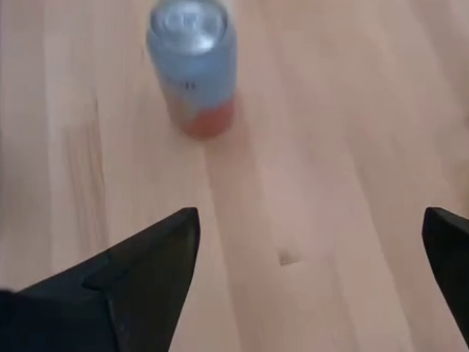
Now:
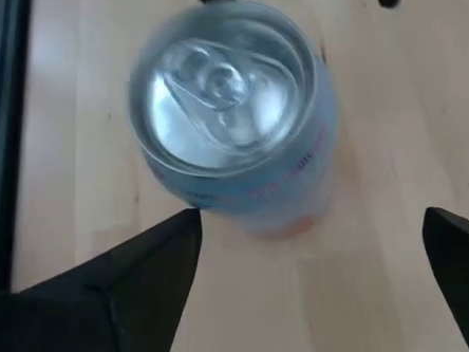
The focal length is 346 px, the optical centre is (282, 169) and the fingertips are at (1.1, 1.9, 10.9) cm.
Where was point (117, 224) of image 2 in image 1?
[82, 122]
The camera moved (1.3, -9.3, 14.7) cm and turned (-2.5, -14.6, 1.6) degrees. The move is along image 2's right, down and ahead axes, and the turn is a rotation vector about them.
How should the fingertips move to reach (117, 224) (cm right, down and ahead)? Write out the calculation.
Match in image 1: (82, 122)
Lens distortion: small
Without the rotation = (82, 122) rotated by (2.5, 14.6, -1.6) degrees = (184, 116)
Parallax in y = 116 - 224 = -108 px
Pixels from centre = 116 - 169 = -53 px
Depth = (focal length * move down - pixels from centre * move ahead) / parallax = (346 * (-9.3) - (-53) * 14.7) / (-108) = (-3217.8 - (-779.1)) / (-108) = -2438.7 / (-108) = 22.6 cm
Right of the camera = (x - centre x) * depth / focal length = (117 - 282) * 22.6 / 346 = -10.8 cm
Down from the camera = (y - centre y) * depth / focal length = (224 - 169) * 22.6 / 346 = 3.6 cm
Offset = (right, down, depth) - fingertips = (-10.8, 3.6, 22.6) - (1.1, 1.9, 10.9) = (-11.9, 1.7, 11.7) cm
Would the fingertips close on that exact spot? no
